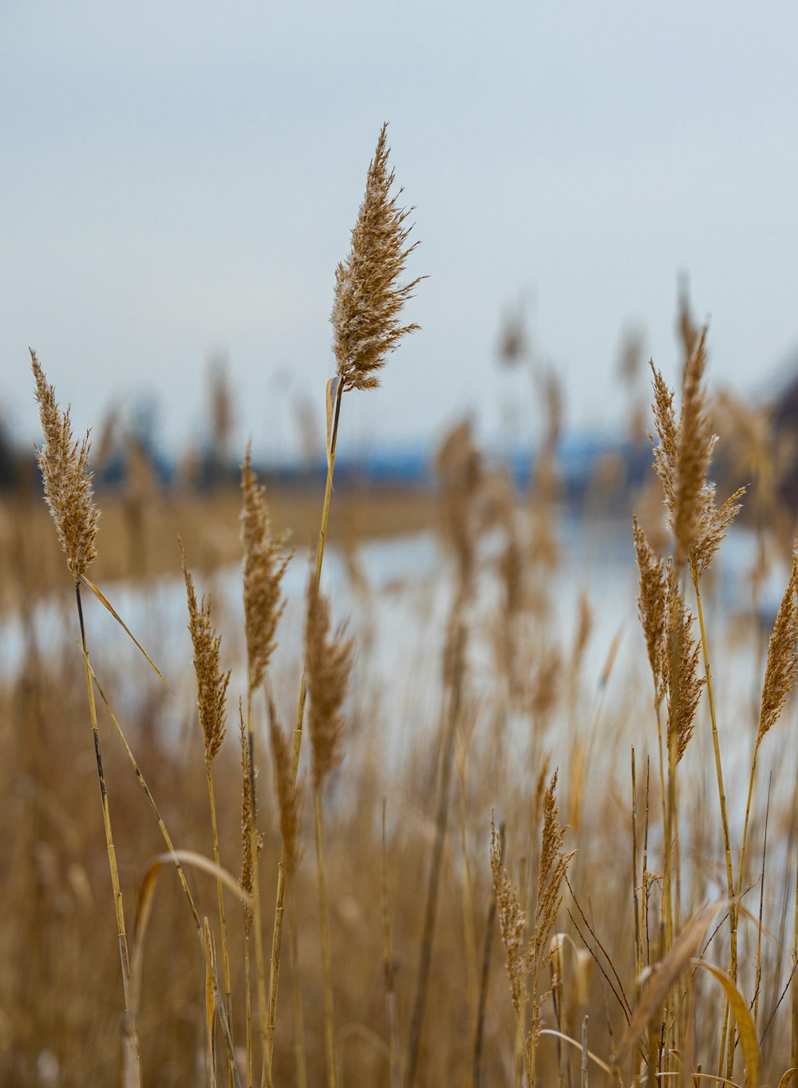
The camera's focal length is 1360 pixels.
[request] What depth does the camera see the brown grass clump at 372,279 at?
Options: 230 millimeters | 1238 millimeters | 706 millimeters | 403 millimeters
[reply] 1238 millimeters
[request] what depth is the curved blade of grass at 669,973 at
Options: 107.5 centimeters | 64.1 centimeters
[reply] 107.5 centimeters
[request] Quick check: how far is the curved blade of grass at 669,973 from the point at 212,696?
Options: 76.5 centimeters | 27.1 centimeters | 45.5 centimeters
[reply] 45.5 centimeters
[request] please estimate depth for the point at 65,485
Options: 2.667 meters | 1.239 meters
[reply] 1.239 meters
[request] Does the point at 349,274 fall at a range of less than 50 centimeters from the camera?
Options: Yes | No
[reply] No
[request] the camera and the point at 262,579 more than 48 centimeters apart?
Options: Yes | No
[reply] Yes
